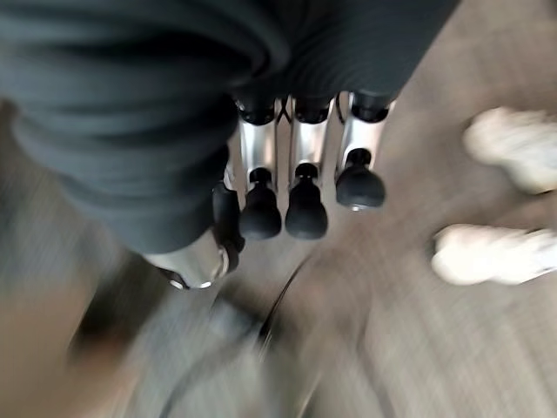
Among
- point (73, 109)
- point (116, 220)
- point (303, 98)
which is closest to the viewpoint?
point (73, 109)

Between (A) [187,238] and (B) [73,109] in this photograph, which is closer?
(B) [73,109]

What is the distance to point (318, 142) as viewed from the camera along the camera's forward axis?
0.141 meters

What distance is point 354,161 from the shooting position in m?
0.134

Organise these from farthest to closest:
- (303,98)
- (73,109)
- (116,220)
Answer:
(303,98) > (116,220) > (73,109)

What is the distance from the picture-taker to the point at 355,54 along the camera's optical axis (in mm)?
78

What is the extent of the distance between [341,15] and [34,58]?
0.064 meters

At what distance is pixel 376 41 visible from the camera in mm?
74

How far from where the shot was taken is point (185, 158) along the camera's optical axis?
6.3cm

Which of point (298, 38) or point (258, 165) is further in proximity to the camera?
point (258, 165)

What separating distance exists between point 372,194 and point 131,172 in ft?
0.330

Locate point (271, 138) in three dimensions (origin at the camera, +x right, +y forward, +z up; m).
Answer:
(0.003, 0.136, 0.041)

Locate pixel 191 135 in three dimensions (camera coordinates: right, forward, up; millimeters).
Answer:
(-16, 61, 19)

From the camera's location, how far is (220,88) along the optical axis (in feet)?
0.194

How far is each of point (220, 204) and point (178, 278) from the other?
0.234 ft

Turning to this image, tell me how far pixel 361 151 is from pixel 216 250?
8.2cm

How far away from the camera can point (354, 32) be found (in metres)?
0.071

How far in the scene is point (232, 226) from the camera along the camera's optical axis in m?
0.169

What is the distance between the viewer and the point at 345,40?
0.073 m

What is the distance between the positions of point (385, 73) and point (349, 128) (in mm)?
42

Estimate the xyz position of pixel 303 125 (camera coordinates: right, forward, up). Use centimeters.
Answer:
(1.8, 13.4, 4.7)

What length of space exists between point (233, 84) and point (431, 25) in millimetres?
56
